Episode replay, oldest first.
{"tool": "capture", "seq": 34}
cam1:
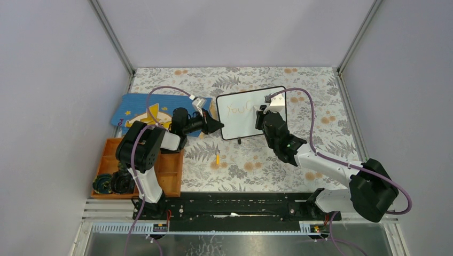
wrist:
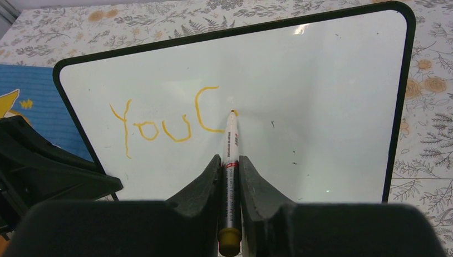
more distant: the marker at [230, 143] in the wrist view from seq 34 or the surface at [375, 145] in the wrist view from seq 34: The surface at [375, 145] in the wrist view from seq 34
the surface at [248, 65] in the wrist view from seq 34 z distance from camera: 20.1 cm
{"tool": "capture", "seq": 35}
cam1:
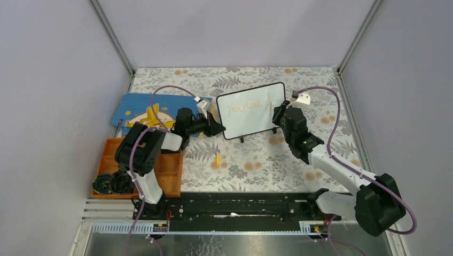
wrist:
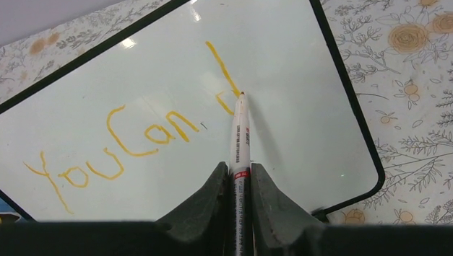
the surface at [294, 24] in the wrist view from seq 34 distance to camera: 18.5 cm
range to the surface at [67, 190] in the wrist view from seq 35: 26.9 cm
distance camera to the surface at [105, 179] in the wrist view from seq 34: 25.6 cm
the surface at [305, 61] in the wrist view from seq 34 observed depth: 19.6 cm
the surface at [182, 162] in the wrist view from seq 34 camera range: 25.0 cm
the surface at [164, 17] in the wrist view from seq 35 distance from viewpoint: 20.0 cm
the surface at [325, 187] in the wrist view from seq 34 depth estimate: 25.3 cm
